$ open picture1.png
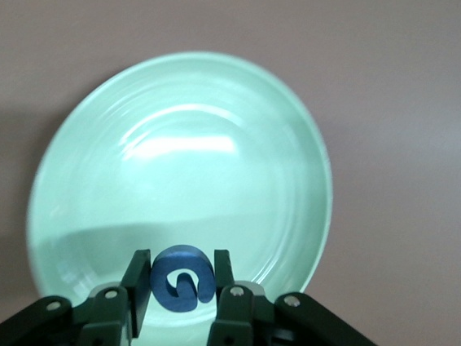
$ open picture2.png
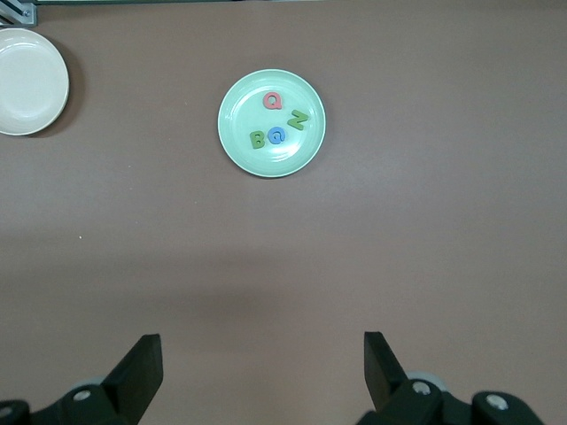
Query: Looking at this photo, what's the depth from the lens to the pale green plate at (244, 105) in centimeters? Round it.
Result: 65
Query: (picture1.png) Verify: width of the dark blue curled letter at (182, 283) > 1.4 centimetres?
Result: yes
